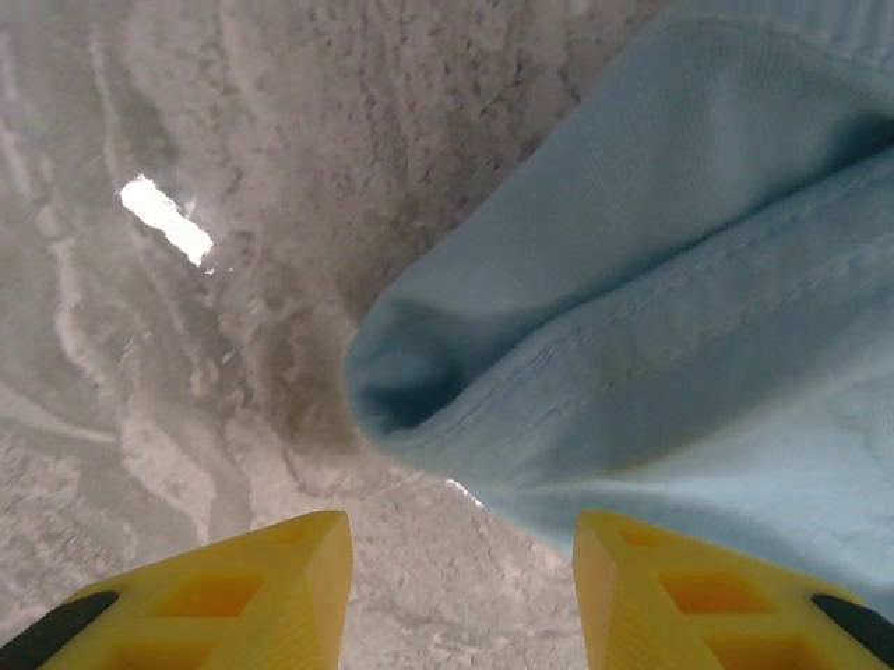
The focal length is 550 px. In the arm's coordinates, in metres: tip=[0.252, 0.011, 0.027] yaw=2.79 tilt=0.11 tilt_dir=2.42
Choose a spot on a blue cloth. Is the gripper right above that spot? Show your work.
Blue cloth: pixel (650, 335)
Spot straight below the gripper: (453, 477)
Error right in the image ≈ 0.030 m
Error up in the image ≈ 0.033 m
Image right, in the arm's axes = (cos(yaw), sin(yaw)) = (cos(2.79), sin(2.79)) = (-0.939, 0.344)
Image up, in the arm's axes = (-sin(yaw), cos(yaw)) = (-0.344, -0.939)
Move = error right × image right + error up × image up = 0.030 × (-0.939, 0.344) + 0.033 × (-0.344, -0.939) = (-0.040, -0.021) m
New position = tip + move = (0.252, 0.011) + (-0.040, -0.021) = (0.212, -0.010) m
Distance to move = √((-0.040)² + (-0.021)²) = 0.045 m
Lined up (within 0.02 m)? 0.045 ≥ 0.02, so no
